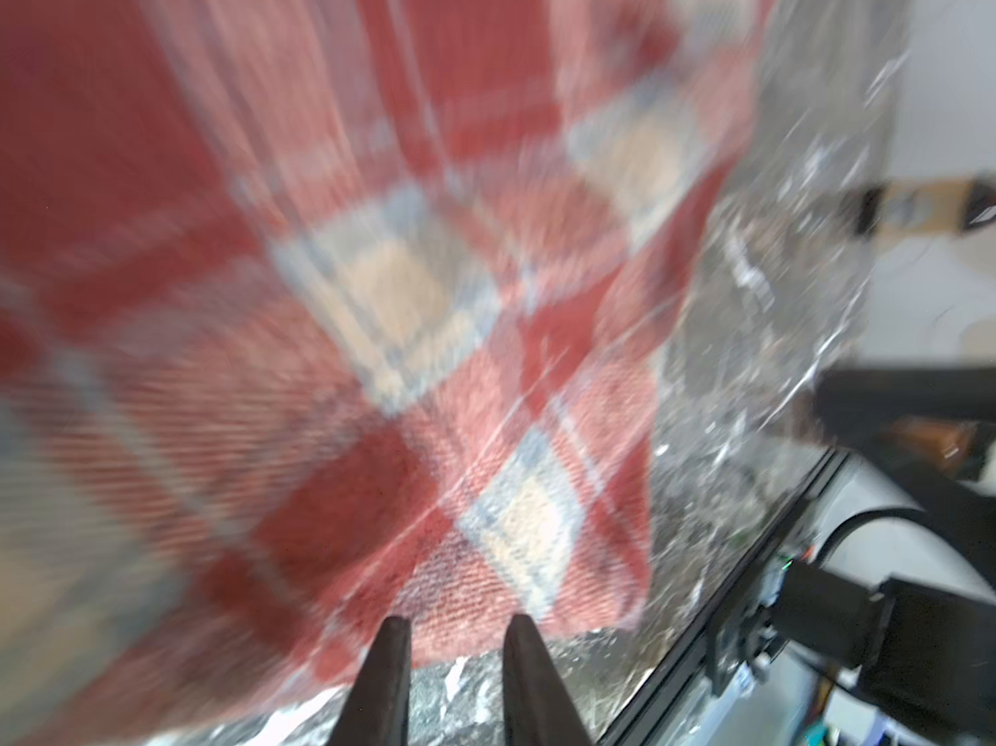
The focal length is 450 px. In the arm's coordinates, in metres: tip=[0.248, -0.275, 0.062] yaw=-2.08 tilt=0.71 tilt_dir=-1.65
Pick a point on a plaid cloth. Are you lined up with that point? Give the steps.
Plaid cloth: pixel (257, 257)
Spot straight below the gripper: (376, 572)
Error right in the picture ≈ -0.024 m
Error up in the picture ≈ 0.074 m
Picture right, in the arm's axes = (cos(yaw), sin(yaw)) = (cos(-2.08), sin(-2.08)) = (-0.487, -0.873)
Picture up, in the arm's axes = (-sin(yaw), cos(yaw)) = (0.873, -0.487)
Move = error right × picture right + error up × picture up = -0.024 × (-0.487, -0.873) + 0.074 × (0.873, -0.487) = (0.076, -0.015) m
New position = tip + move = (0.248, -0.275) + (0.076, -0.015) = (0.324, -0.290) m
Length of the move = √(0.076² + (-0.015)²) = 0.077 m
Lined up (within 0.02 m)? 0.077 ≥ 0.02, so no
